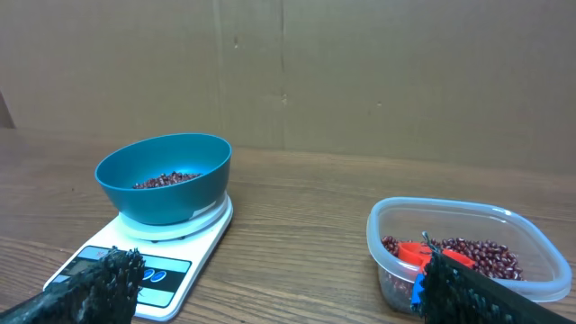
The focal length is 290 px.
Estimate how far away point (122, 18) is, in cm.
62.6
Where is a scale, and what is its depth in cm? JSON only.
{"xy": [176, 246], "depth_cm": 34.1}
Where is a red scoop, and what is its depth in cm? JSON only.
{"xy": [415, 253], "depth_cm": 27.8}
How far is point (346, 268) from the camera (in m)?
0.34
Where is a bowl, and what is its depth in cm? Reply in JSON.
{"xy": [186, 153], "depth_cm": 45.6}
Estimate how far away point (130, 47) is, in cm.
64.8
